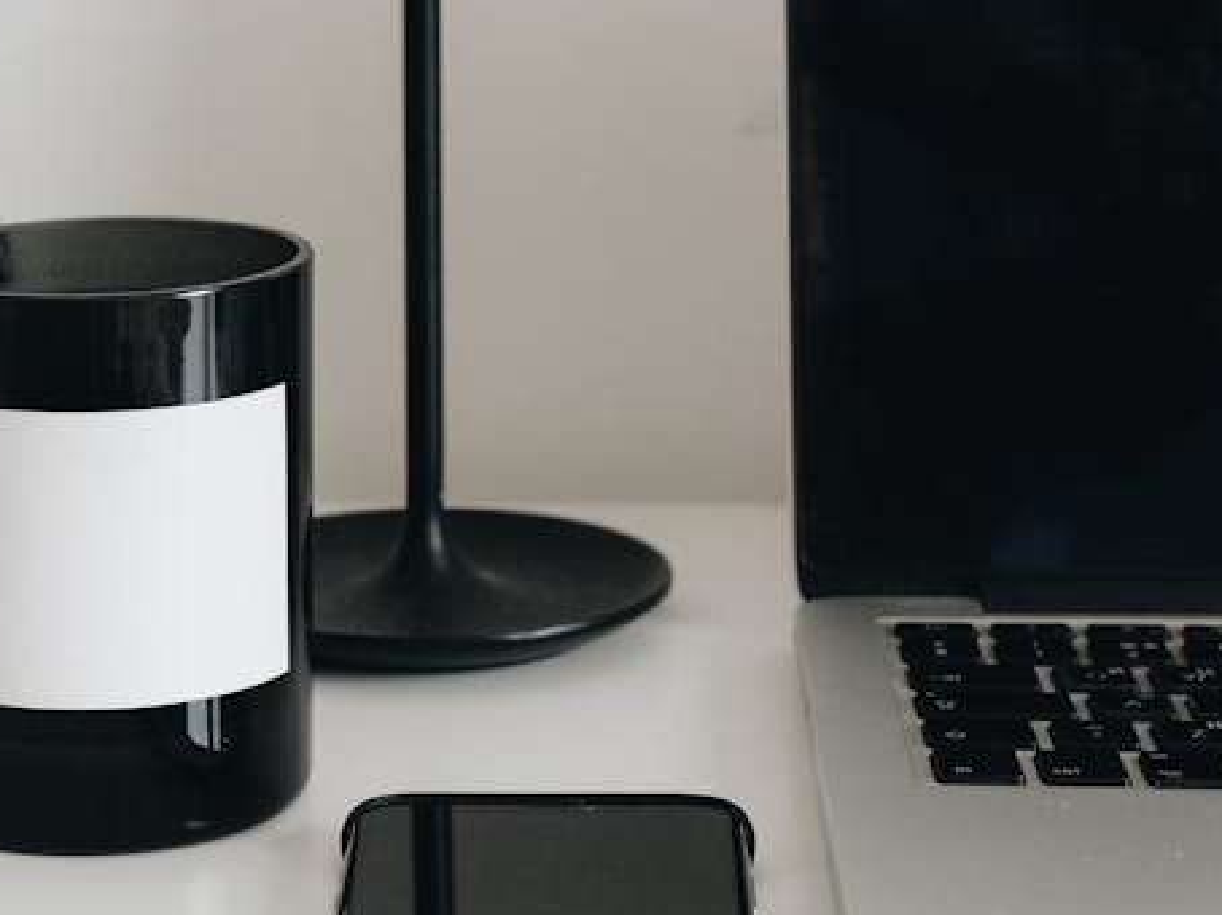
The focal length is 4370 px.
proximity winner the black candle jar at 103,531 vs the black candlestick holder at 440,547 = The black candle jar
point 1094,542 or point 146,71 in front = Point 1094,542
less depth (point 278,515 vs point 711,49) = Point 278,515
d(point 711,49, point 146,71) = 13cm
